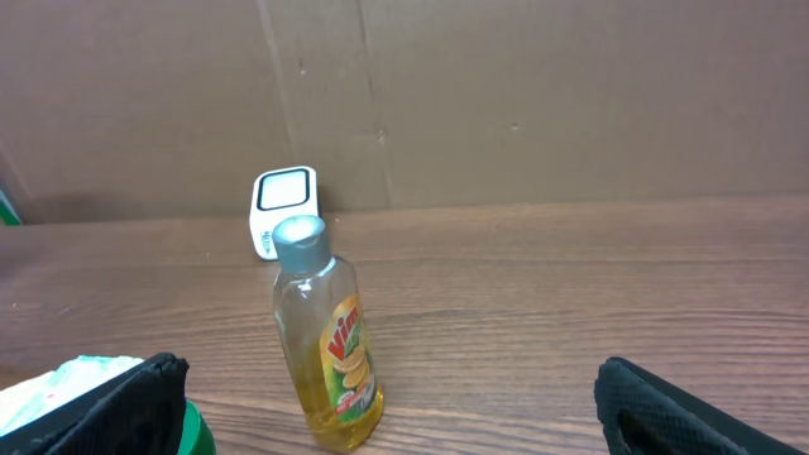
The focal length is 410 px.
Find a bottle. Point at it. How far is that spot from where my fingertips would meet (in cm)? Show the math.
Where the fingertips would meet: pixel (400, 376), depth: about 9.5 cm
Bottle: pixel (316, 298), depth: about 24.0 cm
Forward = object depth - fingertip depth = 24.0 - 9.5 = 14.5 cm
Right of the fingertips: about -4.9 cm
Down from the fingertips: about 0.8 cm
Total distance = sqrt(forward^2 + right^2 + down^2) = sqrt(14.5^2 + (-4.9)^2 + 0.8^2) = 15.3 cm
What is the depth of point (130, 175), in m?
0.749
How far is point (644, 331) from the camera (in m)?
0.345
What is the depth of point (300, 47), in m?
0.576
